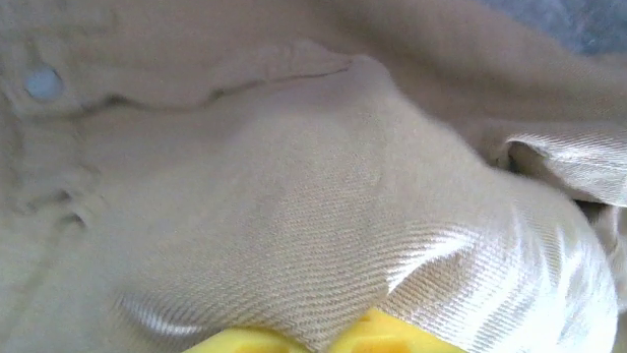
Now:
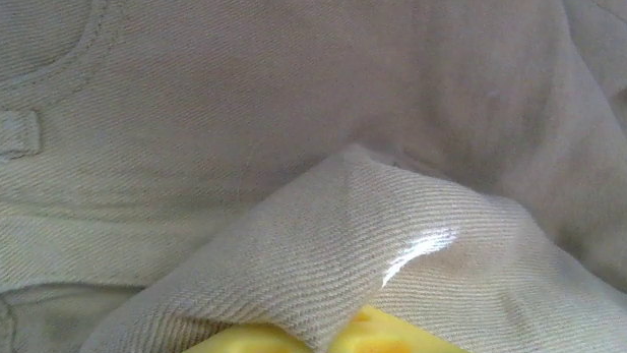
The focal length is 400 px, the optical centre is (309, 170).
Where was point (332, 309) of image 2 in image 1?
moved
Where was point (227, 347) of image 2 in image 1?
on the gripper
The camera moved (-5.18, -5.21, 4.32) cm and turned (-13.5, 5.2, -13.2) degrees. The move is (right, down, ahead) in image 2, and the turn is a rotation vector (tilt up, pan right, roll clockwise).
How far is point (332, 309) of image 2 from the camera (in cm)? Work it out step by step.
Match in image 1: it moved, so can't triangulate
Depth by eye ≈ 7.7 cm
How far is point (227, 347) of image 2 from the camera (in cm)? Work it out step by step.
Match in image 1: it moves with the camera, so can't triangulate
Depth by eye ≈ 6.9 cm
